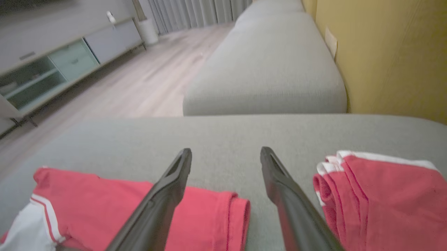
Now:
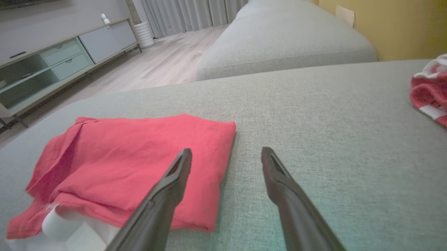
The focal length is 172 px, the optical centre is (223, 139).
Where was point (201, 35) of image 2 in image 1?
[205, 33]
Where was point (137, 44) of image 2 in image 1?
[142, 42]
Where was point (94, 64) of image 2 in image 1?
[99, 64]
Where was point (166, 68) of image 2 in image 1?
[167, 71]
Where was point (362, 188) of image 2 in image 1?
out of view
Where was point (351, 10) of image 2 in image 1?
[335, 37]
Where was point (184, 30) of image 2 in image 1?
[189, 26]
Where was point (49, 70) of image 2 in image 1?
[56, 71]
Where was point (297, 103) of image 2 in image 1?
[233, 170]
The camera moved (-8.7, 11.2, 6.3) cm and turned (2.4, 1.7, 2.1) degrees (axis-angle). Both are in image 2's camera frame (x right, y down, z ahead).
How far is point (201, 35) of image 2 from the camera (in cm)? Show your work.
Same point in image 1: (205, 33)
Lens distortion: small
With the camera's turn undone = (205, 33) rotated by (-2.4, -1.7, -2.1) degrees = (197, 43)
Parallax in y = 43 - 35 = 8 px, too small to triangulate
Estimated depth ~ 285.7 cm
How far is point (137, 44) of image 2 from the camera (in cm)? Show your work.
Same point in image 1: (142, 42)
Lens distortion: small
With the camera's turn undone = (142, 42) rotated by (-2.4, -1.7, -2.1) degrees = (134, 53)
Parallax in y = 53 - 44 = 9 px, too small to triangulate
Estimated depth ~ 271.9 cm
